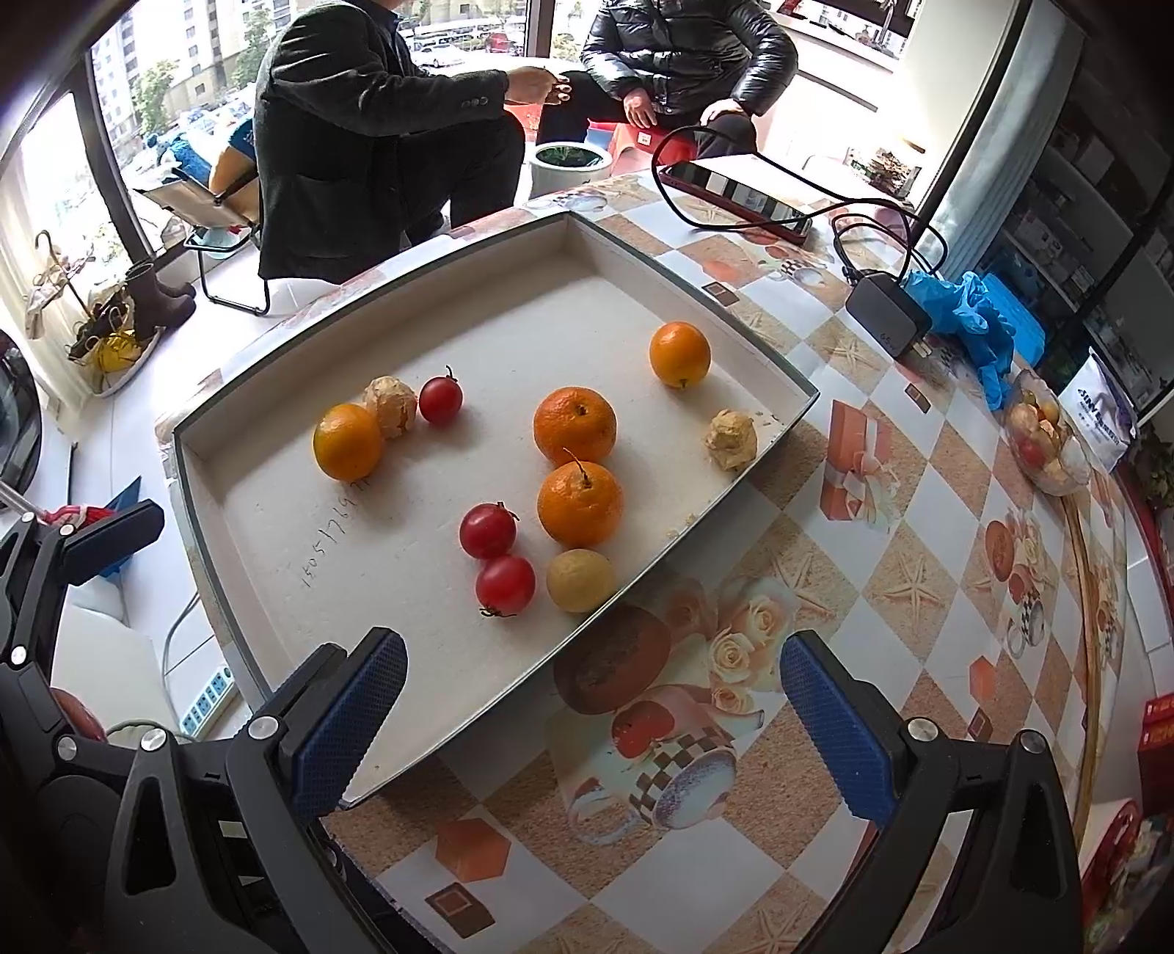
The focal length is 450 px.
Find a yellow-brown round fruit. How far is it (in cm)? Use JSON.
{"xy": [580, 580], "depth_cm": 17.2}
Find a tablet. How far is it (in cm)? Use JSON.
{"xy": [734, 193], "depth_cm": 37.2}
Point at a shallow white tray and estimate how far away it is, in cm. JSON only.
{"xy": [243, 529], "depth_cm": 18.0}
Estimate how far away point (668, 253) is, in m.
0.313
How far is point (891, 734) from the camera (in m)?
0.062
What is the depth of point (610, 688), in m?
0.177
